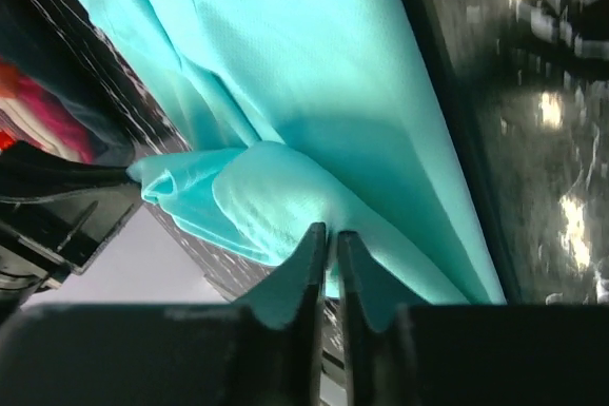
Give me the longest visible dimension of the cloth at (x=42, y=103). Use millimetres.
approximately 108 millimetres
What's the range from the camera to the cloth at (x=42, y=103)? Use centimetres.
approximately 41 centimetres
